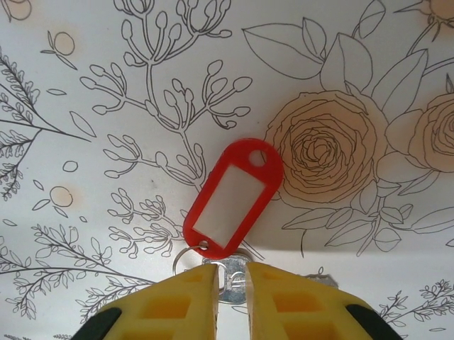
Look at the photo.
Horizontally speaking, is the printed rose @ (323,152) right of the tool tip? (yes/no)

yes

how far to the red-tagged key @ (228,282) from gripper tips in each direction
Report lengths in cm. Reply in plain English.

Move the gripper 0.1 centimeters left, 1.6 centimeters down and 1.2 centimeters forward.

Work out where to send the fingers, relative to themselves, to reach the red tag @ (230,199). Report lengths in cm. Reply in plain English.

0.0 centimeters left, 2.1 centimeters up and 1.4 centimeters forward in the gripper frame.

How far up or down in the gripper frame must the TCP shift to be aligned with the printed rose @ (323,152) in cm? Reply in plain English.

Offset is 3.8 centimeters up.

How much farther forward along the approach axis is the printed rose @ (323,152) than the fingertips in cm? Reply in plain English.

Approx. 1.6 centimeters.

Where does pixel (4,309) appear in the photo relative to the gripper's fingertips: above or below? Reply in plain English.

In the photo, pixel (4,309) is below the gripper's fingertips.

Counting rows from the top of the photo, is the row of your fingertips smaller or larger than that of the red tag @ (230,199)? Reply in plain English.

The row number is larger for the fingertips.

